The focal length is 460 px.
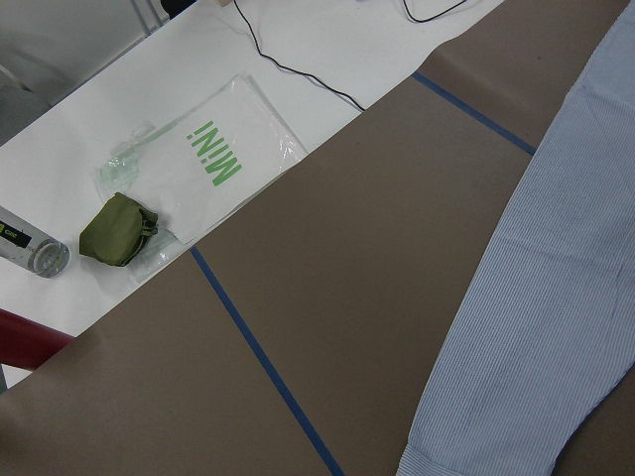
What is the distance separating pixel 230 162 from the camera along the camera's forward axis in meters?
0.828

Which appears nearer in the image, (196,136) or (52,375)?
(52,375)

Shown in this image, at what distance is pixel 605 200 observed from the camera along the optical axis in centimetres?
49.9

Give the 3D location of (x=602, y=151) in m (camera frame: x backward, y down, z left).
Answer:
(-0.526, -0.103, -0.326)

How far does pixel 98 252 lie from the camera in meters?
0.762

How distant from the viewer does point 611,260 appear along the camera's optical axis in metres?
0.470

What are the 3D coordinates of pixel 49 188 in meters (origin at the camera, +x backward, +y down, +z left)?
(-0.938, -0.106, 0.547)

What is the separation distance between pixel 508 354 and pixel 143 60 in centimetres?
98.8

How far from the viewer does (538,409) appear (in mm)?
427

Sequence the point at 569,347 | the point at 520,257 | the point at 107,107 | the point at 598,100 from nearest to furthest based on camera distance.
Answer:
the point at 569,347 < the point at 520,257 < the point at 598,100 < the point at 107,107

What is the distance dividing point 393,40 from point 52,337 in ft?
2.480

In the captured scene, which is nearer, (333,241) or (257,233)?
(333,241)

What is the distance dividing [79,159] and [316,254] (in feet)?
2.127

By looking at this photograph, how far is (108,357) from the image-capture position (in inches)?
23.23

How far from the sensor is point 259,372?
524 millimetres

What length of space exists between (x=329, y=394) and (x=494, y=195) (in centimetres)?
29.4

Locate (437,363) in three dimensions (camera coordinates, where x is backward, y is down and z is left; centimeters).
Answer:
(-47.3, 12.6, -12.2)

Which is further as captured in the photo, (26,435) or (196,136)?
(196,136)

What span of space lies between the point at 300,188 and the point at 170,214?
0.299 m

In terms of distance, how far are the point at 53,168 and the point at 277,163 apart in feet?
1.695

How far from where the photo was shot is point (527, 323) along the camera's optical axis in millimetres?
463

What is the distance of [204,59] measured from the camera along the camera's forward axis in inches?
38.98

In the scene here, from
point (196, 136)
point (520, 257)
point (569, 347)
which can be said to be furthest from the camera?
point (196, 136)
